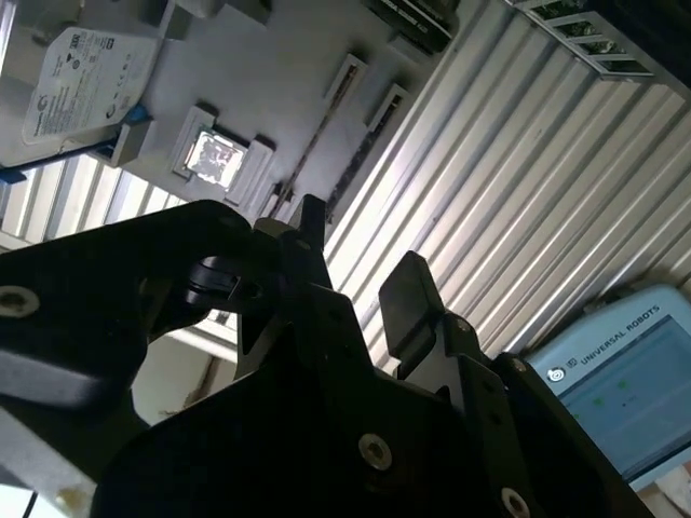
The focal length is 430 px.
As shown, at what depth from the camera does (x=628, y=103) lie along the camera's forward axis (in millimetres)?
324

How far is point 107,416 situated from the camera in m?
0.065

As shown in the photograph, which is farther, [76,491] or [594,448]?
[594,448]

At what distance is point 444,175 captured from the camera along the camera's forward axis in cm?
34.4

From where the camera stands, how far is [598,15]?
0.591 ft

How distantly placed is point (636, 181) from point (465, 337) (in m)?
0.325

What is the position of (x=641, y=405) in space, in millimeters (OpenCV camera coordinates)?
(291, 144, 414)

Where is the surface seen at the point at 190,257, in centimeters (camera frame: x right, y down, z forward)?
(-3.4, 0.0, 9.3)

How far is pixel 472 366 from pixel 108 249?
0.263ft

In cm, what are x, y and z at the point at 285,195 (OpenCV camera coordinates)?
(-4.6, -4.8, 32.9)

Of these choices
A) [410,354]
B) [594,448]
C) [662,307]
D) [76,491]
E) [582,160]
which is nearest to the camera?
[76,491]

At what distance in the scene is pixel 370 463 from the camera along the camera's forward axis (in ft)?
0.200

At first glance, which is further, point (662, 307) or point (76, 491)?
point (662, 307)

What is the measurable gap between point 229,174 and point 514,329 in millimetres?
297

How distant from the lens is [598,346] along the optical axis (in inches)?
15.07

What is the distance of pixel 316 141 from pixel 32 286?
0.886ft

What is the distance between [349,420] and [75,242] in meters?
0.060

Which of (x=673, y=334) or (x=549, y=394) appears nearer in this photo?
(x=549, y=394)

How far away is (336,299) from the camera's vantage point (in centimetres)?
9.7

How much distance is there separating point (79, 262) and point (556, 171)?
355 mm

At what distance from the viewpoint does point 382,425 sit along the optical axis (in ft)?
0.226

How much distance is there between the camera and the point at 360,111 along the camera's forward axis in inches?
12.30

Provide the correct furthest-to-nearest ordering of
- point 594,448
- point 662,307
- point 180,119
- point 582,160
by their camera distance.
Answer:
point 662,307 → point 582,160 → point 180,119 → point 594,448
